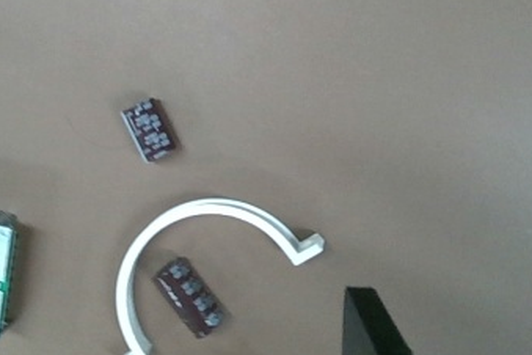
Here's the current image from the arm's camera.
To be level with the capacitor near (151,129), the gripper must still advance 12.8 inches.
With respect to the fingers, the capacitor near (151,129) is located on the left.
